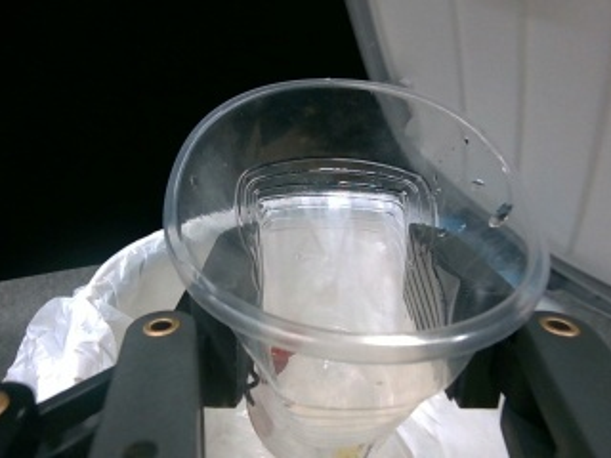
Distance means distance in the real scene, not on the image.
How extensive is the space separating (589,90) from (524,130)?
34mm

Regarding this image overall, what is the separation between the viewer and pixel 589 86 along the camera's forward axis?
13.4 centimetres

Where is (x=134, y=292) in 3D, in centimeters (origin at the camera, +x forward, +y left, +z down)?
(20.8, 8.6, 3.2)

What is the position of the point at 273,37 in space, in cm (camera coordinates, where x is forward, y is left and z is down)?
(87.3, 6.7, -40.6)

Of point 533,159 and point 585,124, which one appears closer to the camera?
point 585,124

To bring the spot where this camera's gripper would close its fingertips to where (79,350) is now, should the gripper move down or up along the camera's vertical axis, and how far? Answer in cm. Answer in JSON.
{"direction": "down", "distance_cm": 4.1}

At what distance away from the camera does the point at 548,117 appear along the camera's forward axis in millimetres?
154

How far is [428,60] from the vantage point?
0.202 m

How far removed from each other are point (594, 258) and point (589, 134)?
0.053 meters

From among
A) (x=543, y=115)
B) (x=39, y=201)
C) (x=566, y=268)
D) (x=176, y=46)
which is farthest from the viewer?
(x=39, y=201)

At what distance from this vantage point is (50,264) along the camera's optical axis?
3.921 ft

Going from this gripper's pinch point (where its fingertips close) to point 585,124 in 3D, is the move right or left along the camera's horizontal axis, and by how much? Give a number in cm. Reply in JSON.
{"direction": "right", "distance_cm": 8.9}

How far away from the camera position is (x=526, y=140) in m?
0.170

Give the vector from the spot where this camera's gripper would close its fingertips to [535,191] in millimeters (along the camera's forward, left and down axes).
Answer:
(68, -93, -22)

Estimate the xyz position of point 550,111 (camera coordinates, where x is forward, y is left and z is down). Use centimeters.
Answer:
(15.2, -9.0, -4.3)

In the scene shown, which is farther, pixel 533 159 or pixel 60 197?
pixel 60 197

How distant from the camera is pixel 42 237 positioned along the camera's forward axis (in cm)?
112.7

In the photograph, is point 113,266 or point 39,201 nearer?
point 113,266

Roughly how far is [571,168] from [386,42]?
117 mm

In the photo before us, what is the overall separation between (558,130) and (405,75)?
3.73 inches

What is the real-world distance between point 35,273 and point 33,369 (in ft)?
4.148

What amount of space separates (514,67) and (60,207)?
116.8 centimetres

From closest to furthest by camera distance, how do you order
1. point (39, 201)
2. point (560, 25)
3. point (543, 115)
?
1. point (560, 25)
2. point (543, 115)
3. point (39, 201)

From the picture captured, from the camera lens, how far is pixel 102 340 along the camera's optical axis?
0.168 metres

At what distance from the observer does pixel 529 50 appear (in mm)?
147

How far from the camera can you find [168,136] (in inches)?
39.10

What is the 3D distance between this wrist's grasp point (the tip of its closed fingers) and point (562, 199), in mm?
112
